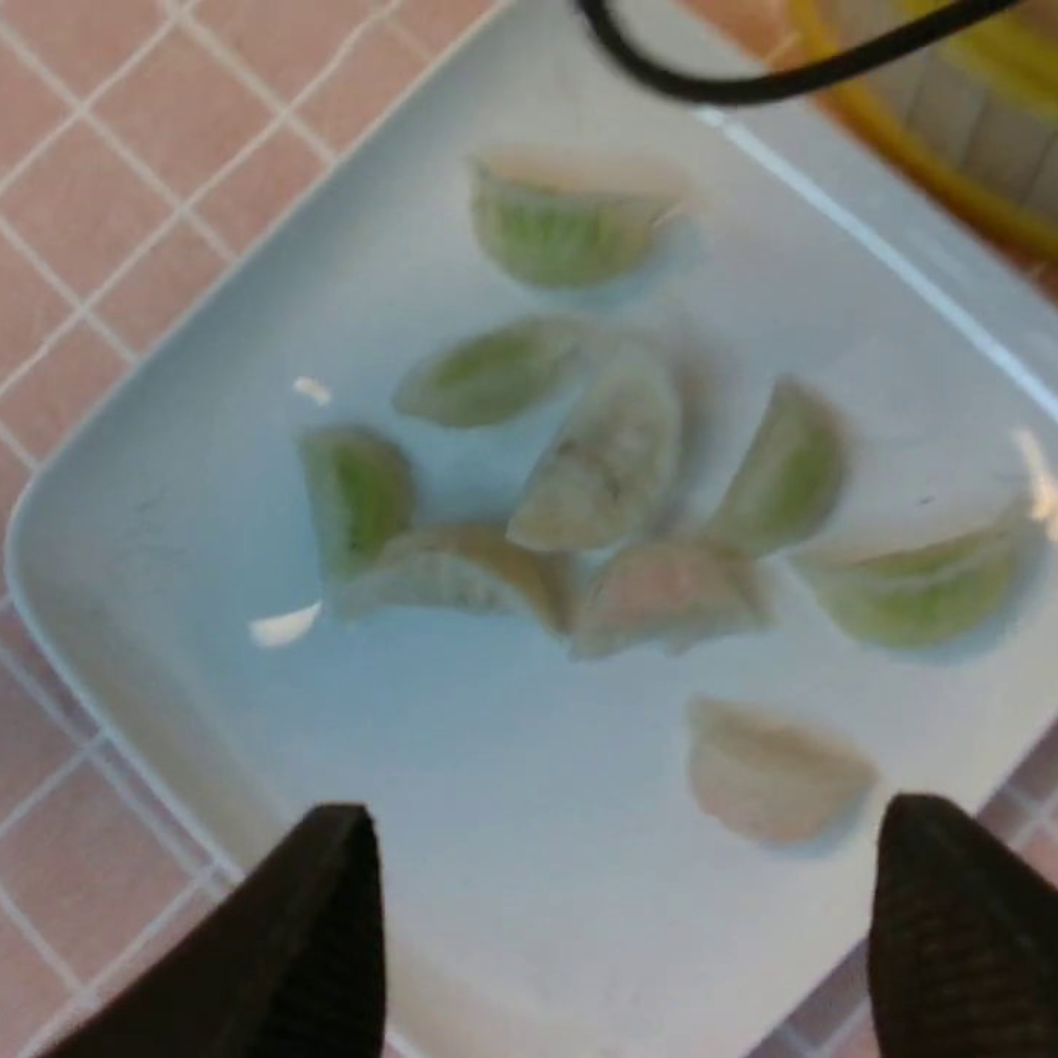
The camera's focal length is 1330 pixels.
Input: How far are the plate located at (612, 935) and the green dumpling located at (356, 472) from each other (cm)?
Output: Around 13.7cm.
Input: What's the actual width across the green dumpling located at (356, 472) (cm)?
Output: Close to 2.8cm.
